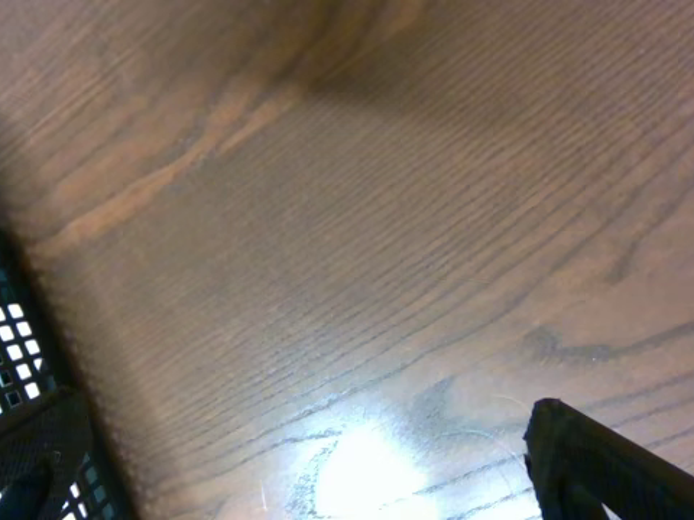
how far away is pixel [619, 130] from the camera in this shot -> about 25.8 centimeters
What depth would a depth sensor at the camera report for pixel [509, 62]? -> about 26.1 centimeters
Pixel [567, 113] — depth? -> about 26.0 centimeters
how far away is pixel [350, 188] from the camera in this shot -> about 27.1 centimeters
